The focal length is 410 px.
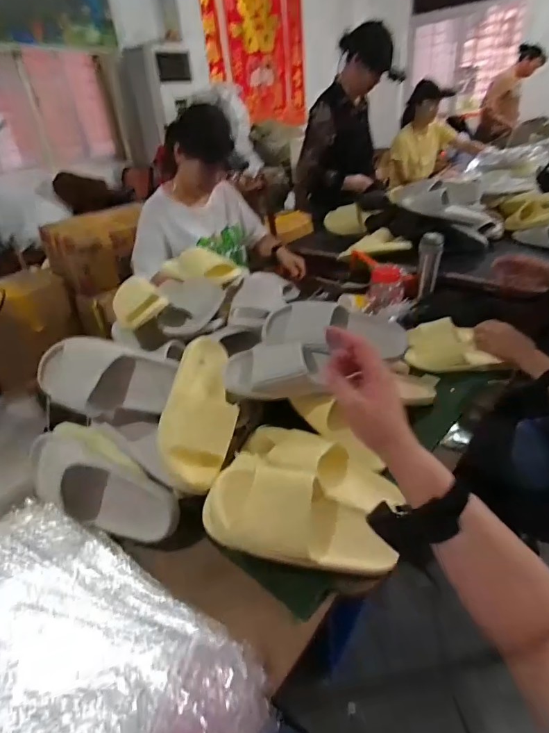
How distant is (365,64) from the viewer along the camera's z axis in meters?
1.867

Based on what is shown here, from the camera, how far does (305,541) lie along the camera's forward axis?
20.44 inches

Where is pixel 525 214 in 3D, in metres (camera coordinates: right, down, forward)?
(0.994, -0.603, 1.610)

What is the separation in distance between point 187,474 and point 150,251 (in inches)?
43.75

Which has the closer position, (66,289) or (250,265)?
(250,265)

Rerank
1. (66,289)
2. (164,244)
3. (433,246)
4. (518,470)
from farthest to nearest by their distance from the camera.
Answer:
(66,289) → (164,244) → (433,246) → (518,470)

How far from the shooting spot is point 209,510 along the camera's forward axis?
1.829ft

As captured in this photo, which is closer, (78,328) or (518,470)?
(518,470)

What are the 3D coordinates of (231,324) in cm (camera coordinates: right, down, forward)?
(-9.4, -9.1, 89.4)

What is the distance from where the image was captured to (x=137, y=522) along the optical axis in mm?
610

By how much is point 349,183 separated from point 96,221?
152.3cm

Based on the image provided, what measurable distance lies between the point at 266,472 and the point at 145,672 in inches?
10.06

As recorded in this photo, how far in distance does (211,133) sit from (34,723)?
4.659ft

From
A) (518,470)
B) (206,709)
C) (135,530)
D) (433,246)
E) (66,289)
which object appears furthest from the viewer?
(66,289)

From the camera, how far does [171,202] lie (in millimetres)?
1482

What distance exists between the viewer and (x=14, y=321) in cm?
227.3

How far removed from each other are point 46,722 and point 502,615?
45.6cm

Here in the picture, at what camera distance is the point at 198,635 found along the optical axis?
0.462m

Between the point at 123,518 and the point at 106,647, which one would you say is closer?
the point at 106,647

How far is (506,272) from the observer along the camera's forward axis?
1079mm

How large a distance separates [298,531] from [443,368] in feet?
2.236

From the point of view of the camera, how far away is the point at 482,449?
0.975 m

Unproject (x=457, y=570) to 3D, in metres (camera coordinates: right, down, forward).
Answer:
(0.181, 0.202, 0.397)
